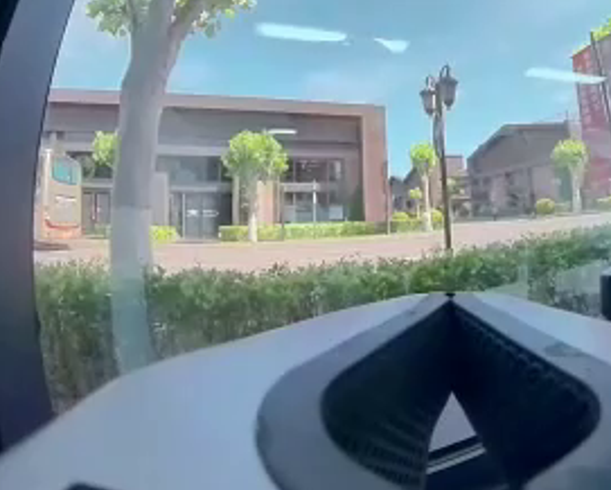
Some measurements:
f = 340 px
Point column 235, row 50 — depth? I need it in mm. 268 mm
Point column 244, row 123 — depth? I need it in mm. 277 mm
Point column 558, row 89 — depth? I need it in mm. 264 mm
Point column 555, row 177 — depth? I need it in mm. 282 mm
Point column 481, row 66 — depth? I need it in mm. 264 mm
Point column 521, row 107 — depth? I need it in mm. 270 mm
